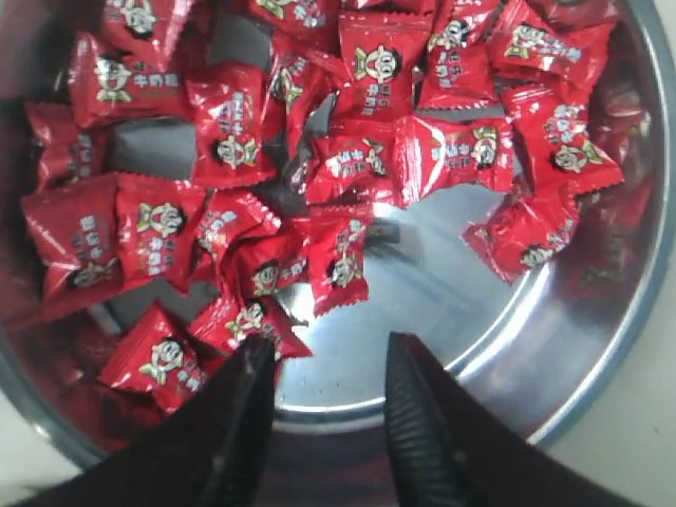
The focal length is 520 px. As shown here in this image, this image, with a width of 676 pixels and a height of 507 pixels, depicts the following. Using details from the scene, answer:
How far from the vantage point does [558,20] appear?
7.38 inches

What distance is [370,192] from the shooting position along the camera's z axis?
19.0 cm

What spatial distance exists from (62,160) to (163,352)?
7.4 centimetres

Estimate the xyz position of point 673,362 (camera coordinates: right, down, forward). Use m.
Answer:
(0.147, 0.057, 0.230)

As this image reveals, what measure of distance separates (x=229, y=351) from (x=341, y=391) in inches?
1.99

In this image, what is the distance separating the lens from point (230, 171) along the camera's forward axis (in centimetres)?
18.2

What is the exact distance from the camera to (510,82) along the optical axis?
196 millimetres

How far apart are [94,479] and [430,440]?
0.154ft

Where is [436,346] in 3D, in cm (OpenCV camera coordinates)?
(4.1, 4.7, 21.4)

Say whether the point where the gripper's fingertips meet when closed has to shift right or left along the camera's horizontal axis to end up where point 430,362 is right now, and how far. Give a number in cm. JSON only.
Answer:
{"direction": "right", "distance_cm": 1.9}

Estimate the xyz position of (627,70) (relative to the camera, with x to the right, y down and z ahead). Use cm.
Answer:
(9.7, -5.3, 17.4)

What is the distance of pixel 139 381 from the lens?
185 mm

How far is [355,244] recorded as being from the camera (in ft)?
0.618

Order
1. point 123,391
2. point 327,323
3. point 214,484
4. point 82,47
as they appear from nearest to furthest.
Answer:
point 214,484 < point 82,47 < point 123,391 < point 327,323

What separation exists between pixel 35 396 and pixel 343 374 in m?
0.108

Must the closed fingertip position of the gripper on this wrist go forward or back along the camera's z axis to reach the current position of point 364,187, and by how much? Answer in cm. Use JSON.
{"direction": "forward", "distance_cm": 6.9}

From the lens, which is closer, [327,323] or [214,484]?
[214,484]

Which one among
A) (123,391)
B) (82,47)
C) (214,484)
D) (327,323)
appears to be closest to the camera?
(214,484)

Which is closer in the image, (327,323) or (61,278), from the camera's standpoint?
(61,278)

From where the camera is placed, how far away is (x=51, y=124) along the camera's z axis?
0.167m

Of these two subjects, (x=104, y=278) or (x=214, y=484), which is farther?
(x=104, y=278)

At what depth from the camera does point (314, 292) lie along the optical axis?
0.614ft

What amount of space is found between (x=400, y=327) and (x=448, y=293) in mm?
24

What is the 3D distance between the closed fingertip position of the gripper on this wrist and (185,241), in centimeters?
8.7

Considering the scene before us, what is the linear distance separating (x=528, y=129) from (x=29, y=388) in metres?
0.189

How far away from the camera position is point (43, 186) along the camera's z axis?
6.60 inches

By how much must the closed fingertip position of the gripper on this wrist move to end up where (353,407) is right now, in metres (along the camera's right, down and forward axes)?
(0.008, 0.040, 0.093)
